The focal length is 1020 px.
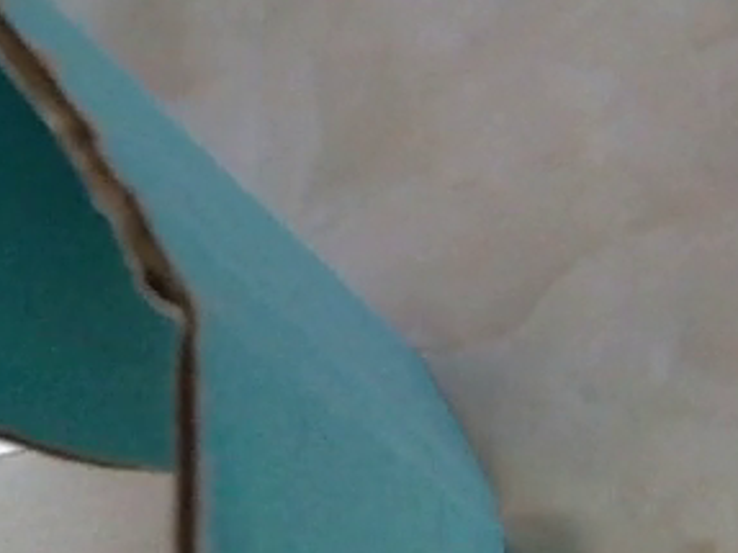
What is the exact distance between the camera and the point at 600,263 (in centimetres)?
15.3

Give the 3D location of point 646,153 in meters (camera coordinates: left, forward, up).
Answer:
(-0.042, 0.151, 0.018)

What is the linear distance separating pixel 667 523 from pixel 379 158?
0.073 metres

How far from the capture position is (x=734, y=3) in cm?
14.8

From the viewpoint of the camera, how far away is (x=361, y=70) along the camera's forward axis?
16.9 cm

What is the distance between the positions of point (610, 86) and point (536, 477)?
0.200 ft

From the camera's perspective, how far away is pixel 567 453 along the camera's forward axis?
153 mm

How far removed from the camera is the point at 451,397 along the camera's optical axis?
0.527ft

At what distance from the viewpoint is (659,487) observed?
0.485 ft

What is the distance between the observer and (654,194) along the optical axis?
0.151 metres

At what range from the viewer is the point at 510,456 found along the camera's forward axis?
6.16 inches

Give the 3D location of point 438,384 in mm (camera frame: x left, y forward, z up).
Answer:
(-11, 161, -17)

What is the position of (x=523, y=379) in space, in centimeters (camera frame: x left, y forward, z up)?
(-2.4, 15.6, -1.6)

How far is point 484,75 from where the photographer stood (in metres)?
0.161
